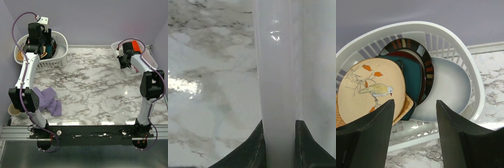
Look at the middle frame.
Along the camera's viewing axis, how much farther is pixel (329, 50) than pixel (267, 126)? The offset in depth of pixel (329, 50) relative to pixel (267, 126) is 7.2 centimetres.
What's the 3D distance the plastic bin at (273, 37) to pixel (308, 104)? The plastic bin at (273, 37) and pixel (308, 104) sit about 10.2 centimetres from each other.
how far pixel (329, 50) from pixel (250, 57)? Taking depth into account, pixel (329, 50) and pixel (250, 57) are 6.6 centimetres apart.
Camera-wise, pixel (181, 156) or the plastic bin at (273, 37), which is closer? Between pixel (181, 156) and the plastic bin at (273, 37), the one more in the foreground is the plastic bin at (273, 37).
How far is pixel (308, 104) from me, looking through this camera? From where the picture was taken, pixel (308, 104) is about 21.3 centimetres away.
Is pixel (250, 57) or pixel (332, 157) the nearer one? Between pixel (250, 57) and pixel (332, 157), the lens is nearest to pixel (332, 157).
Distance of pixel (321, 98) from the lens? Relative to the camera, pixel (321, 98) sits at a depth of 21.2 centimetres.
